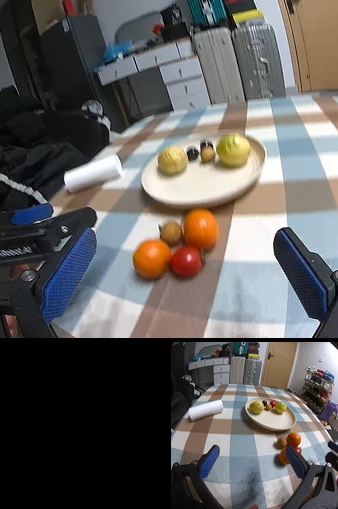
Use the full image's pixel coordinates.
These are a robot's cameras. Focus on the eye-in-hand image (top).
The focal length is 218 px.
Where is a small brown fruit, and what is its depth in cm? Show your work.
Location: (171, 232)
Edges: (170, 220), (173, 246)
Size in the image = √((173 - 170)² + (246 - 220)²) = 26 px
Real size ≈ 3.0 cm
Depth = focal length × real size / size in the image = 218 × 3.0 / 26 = 25.2 cm
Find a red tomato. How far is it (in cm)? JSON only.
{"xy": [184, 260], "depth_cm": 19.6}
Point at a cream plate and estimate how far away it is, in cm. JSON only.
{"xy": [174, 189], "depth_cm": 34.3}
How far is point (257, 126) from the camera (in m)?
0.470
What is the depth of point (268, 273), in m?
0.182
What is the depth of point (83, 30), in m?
1.856
